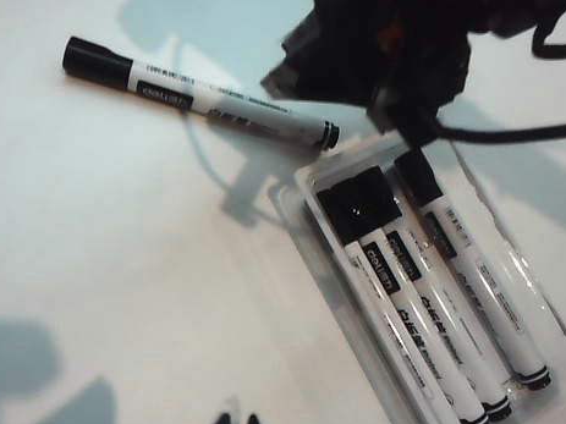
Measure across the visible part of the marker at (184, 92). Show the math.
True span ~ 14.1 cm
Endpoints: (65, 53), (335, 143)
Apparent span = sqrt((335 - 65)**2 + (143 - 53)**2) = 285 px
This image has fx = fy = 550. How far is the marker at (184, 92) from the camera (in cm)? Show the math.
Distance = focal length * true span / apparent span = 550 * 14.1 / 285 = 27.2 cm
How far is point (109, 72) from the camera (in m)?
0.269
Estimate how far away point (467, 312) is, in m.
0.301
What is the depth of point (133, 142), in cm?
27.4
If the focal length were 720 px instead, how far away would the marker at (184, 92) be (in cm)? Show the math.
Distance = focal length * true span / apparent span = 720 * 14.1 / 285 = 35.6 cm
